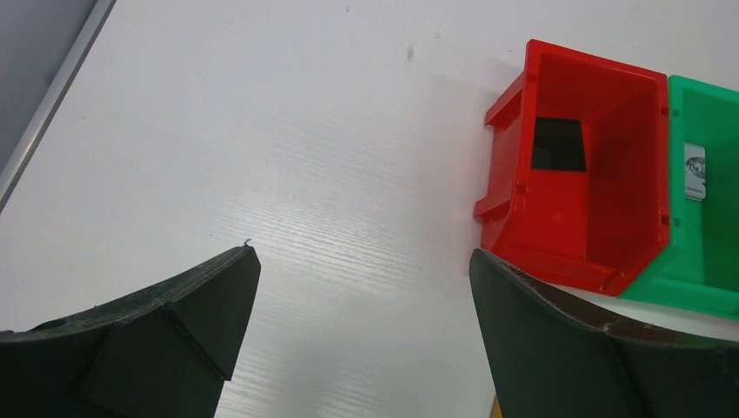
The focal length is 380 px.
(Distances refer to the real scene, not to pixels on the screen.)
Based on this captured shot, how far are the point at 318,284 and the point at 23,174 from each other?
0.805 ft

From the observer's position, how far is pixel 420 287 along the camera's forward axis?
315 mm

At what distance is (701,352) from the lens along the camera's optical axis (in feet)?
0.14

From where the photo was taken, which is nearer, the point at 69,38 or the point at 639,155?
the point at 639,155

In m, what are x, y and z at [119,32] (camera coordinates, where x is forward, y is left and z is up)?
(0.332, 0.218, 0.154)

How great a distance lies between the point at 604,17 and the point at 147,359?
49.8cm

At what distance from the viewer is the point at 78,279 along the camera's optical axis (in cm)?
28.5

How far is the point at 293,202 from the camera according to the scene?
1.042 ft

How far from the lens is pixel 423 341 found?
30.6 centimetres

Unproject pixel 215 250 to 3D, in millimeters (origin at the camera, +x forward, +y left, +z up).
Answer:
(301, 123, -33)

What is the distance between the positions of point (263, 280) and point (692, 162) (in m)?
0.42

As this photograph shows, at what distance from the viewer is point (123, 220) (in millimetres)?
298

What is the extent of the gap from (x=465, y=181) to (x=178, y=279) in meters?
0.28

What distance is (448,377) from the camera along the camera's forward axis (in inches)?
11.90

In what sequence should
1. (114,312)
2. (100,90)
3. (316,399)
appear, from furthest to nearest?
(100,90) → (316,399) → (114,312)

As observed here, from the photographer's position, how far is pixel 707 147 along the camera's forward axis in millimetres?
370

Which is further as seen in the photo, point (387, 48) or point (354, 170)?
point (387, 48)

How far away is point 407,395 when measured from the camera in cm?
29.6

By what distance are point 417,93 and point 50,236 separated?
32.3 cm

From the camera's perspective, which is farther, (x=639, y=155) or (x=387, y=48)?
(x=387, y=48)

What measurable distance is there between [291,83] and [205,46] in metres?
0.08

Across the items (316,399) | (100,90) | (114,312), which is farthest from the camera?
(100,90)

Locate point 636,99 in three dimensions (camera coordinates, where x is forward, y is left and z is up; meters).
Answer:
(0.316, -0.227, 0.093)
